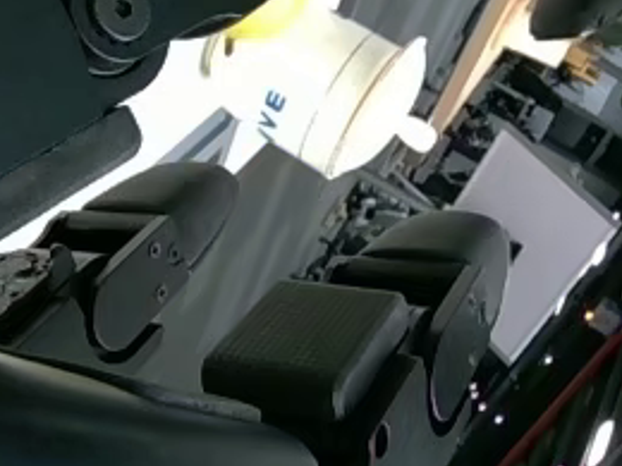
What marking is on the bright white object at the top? It has dark blue lettering on it.
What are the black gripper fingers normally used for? They are used for grasping and holding objects.
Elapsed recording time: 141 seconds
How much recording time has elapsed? 141 seconds
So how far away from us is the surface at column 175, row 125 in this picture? 25.8in
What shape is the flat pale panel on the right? Rectangular
